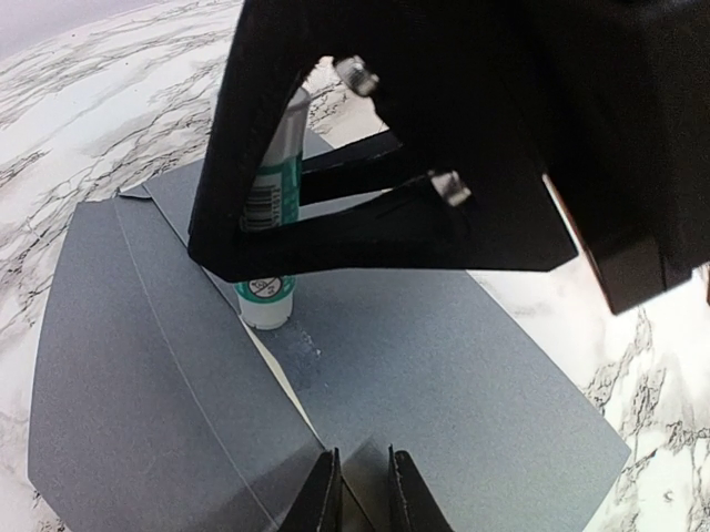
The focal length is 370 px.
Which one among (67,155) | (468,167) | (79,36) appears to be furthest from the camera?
(79,36)

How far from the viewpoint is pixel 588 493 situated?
98 millimetres

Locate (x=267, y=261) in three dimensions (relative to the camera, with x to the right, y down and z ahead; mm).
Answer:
(-20, -3, 80)

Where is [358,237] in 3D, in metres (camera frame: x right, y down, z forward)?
(-0.001, -0.007, 0.070)

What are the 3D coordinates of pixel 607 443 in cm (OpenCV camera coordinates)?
(9.3, 6.4, 11.0)

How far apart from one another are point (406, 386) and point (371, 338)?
20mm

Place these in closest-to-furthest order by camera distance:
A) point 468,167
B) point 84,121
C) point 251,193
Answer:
point 468,167
point 251,193
point 84,121

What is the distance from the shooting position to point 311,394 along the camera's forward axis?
0.108 m

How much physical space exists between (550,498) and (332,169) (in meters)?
0.121

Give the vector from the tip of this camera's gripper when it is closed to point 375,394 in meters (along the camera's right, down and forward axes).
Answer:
(0.003, -0.016, 0.018)

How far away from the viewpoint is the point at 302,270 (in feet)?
0.262

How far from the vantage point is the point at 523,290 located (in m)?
0.149

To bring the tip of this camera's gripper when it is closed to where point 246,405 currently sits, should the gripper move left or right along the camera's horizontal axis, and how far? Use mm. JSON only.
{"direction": "left", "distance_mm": 35}

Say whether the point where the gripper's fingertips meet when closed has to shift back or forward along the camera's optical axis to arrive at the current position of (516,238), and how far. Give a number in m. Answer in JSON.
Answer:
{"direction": "back", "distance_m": 0.037}

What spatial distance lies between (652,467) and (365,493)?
118 mm

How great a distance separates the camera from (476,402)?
0.114 metres

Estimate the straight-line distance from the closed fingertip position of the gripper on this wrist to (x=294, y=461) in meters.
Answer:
0.020

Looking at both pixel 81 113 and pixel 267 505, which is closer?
pixel 267 505

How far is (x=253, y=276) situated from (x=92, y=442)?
0.249 ft

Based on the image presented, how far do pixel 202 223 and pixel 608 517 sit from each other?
156 millimetres

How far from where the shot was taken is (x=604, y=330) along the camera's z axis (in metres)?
0.143

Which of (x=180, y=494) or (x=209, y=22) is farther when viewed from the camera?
(x=209, y=22)

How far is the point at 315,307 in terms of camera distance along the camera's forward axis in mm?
127

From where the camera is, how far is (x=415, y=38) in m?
0.036

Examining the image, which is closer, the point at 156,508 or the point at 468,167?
the point at 468,167

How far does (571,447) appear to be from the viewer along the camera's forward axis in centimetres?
10.8

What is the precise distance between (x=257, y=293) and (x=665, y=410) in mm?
174
